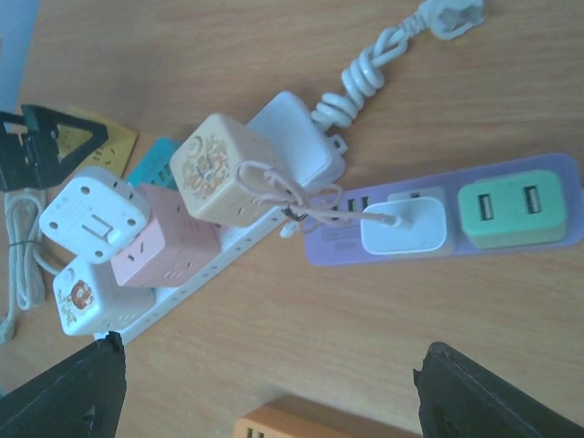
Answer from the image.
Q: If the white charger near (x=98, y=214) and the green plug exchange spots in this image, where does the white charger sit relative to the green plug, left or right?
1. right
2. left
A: 1
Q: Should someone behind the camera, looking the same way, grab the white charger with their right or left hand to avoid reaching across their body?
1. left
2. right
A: 1
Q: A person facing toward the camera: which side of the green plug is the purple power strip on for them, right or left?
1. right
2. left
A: 1
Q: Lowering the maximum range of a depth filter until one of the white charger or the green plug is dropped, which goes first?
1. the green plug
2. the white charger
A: 2
